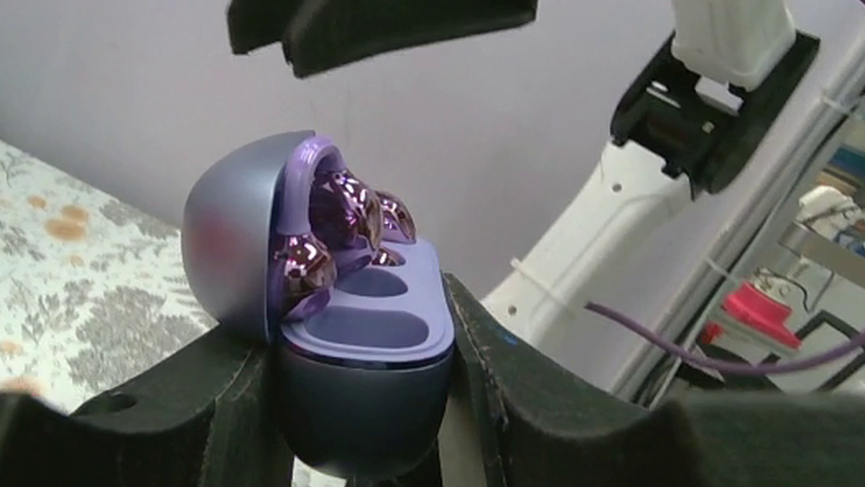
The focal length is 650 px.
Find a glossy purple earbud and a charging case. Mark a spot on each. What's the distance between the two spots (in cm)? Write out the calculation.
Glossy purple earbud: at (344, 206), depth ≈ 10.9 cm
Charging case: at (362, 371), depth ≈ 8.7 cm
Gap across the image ≈ 2.2 cm
Depth gap = 10.9 - 8.7 = 2.2 cm
Straight-line distance = √(gap across the image² + depth gap²) = √(2.2² + 2.2²) = 3.1 cm
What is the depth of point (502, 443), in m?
0.06
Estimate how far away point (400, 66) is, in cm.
72.2
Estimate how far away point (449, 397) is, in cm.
9.6
